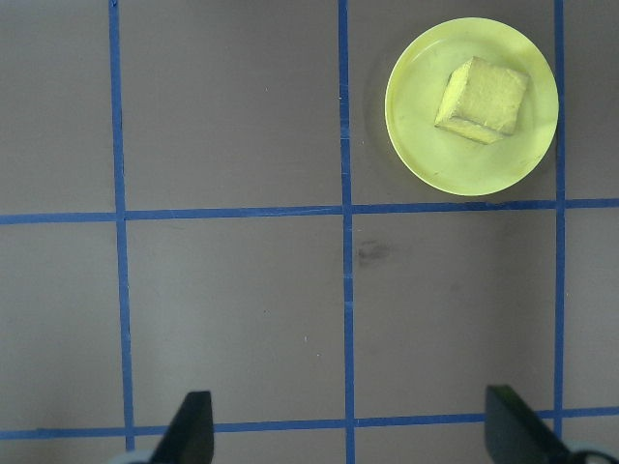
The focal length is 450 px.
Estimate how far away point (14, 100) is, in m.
0.467
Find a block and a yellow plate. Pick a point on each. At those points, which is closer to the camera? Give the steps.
Block: pixel (485, 92), depth ≈ 41.9 cm
Yellow plate: pixel (456, 164), depth ≈ 48.3 cm
Depths: 41.9 < 48.3
Closer to the camera: block
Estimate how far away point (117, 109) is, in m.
0.471
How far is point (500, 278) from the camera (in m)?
0.496
